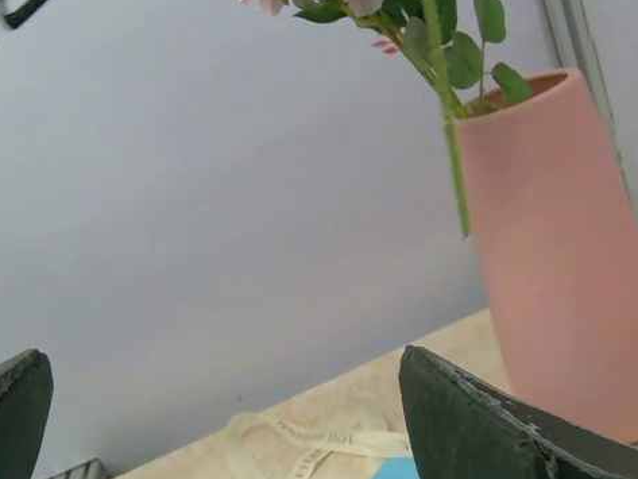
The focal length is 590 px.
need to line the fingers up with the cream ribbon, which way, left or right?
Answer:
Right
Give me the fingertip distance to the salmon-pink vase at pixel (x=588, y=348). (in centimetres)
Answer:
~36.0cm
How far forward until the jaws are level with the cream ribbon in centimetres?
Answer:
~16.6cm
